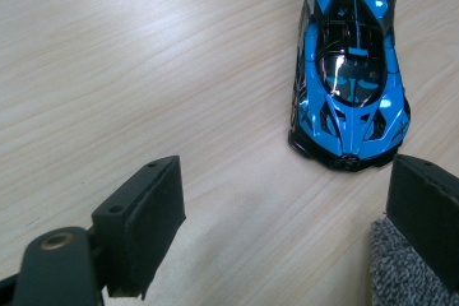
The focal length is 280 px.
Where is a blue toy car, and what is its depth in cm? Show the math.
Location: (351, 111)
Edges: (295, 85), (402, 85)
Size in pixels = 402 - 295 = 107 px
Real size ~ 6.5 cm
Distance = focal length * real size / size in pixels = 280 * 6.5 / 107 = 17.0 cm
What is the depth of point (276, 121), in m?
0.18
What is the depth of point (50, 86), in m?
0.18
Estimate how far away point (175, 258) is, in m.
0.14
